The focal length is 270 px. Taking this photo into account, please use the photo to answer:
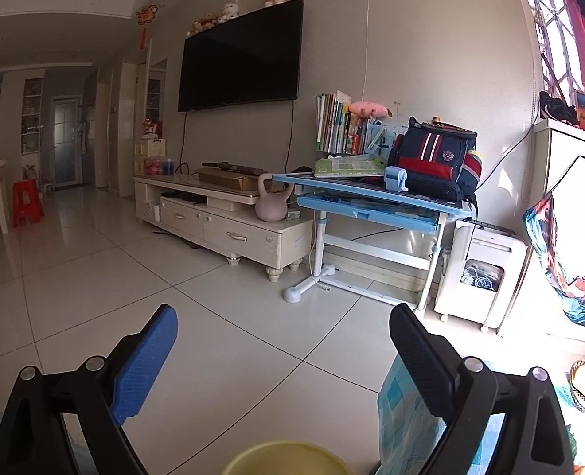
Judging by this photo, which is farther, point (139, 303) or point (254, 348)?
point (139, 303)

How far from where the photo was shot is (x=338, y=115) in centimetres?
121.0

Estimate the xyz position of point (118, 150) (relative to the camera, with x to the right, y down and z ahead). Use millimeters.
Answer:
(-2372, -1181, 3064)

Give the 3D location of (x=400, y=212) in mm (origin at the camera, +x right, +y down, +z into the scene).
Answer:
(395, -90, 944)

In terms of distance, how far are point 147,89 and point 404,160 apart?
9.741 feet

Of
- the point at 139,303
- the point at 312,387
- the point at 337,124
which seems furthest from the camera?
the point at 337,124

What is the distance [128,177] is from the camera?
3.240 m

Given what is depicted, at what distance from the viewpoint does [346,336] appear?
1042mm

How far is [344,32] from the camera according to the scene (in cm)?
119.9

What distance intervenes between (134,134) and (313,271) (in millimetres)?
3180

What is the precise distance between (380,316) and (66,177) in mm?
5317

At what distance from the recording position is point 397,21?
1028mm

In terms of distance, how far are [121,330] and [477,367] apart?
1185mm

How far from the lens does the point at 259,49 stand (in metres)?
1.465

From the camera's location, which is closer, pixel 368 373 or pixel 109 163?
pixel 368 373

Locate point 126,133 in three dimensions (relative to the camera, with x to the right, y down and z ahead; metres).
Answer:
(-2.272, -1.432, 3.065)

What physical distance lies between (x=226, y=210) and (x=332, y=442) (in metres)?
1.306

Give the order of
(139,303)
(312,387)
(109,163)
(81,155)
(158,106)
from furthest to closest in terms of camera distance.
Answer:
(81,155), (109,163), (158,106), (139,303), (312,387)

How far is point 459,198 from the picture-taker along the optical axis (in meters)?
0.796

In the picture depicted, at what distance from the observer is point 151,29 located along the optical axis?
2.181 metres

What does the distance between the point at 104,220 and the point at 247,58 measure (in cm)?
197.0

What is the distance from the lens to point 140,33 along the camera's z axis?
7.673 ft

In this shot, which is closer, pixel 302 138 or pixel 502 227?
pixel 502 227
